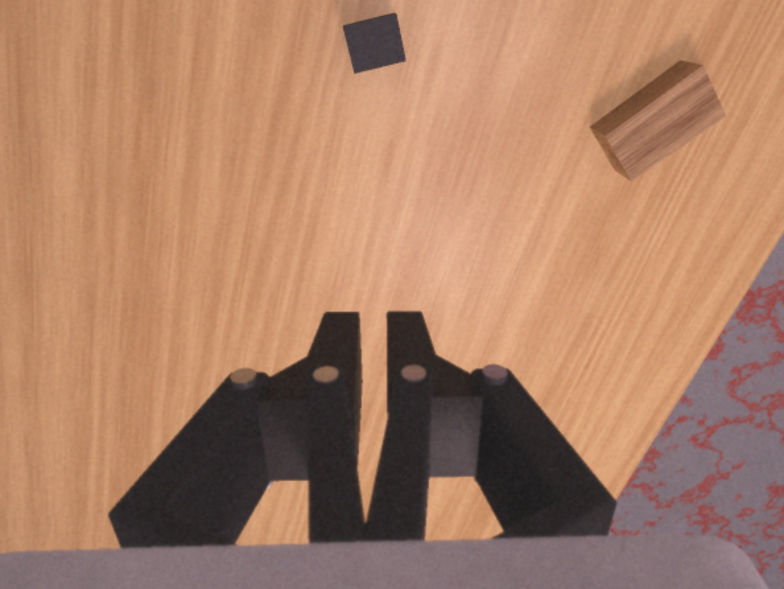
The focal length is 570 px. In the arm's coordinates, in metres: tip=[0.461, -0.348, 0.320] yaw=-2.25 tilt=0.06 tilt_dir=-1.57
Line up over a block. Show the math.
Block: pixel (374, 42)
Going straight down, the gripper lands at: (362, 118)
Gap right in the image ≈ 0.009 m
Gap up in the image ≈ 0.048 m
Image right, in the arm's axes = (cos(yaw), sin(yaw)) = (cos(-2.25), sin(-2.25)) = (-0.628, -0.778)
Image up, in the arm's axes = (-sin(yaw), cos(yaw)) = (0.778, -0.628)
Move = gap right × image right + gap up × image up = 0.009 × (-0.628, -0.778) + 0.048 × (0.778, -0.628) = (0.032, -0.037) m
New position = tip + move = (0.461, -0.348) + (0.032, -0.037) = (0.493, -0.385) m
Distance to move = √(0.032² + (-0.037)²) = 0.049 m
Lined up to begin with (within 0.02 m)? 0.049 ≥ 0.02, so no
